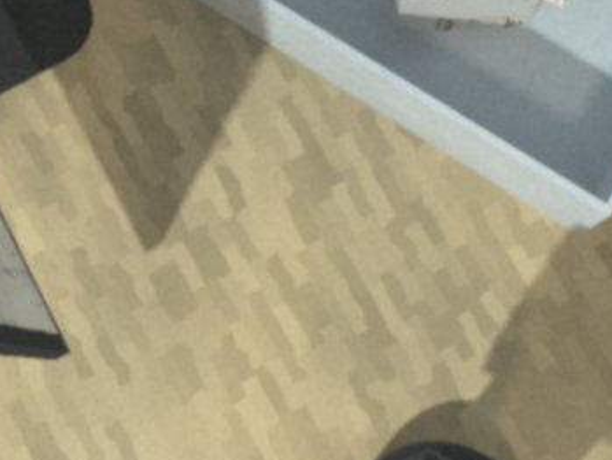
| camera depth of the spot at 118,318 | 67.5 cm |
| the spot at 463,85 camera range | 68.3 cm |
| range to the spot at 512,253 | 67.6 cm |
